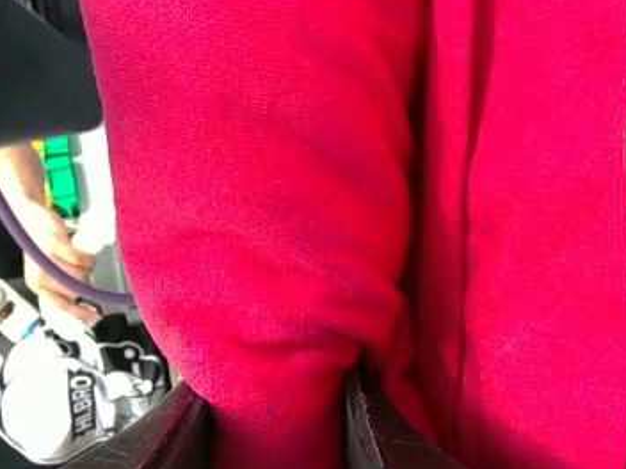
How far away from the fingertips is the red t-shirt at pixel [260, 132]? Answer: 6.2cm
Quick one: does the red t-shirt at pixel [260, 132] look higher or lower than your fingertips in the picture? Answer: higher
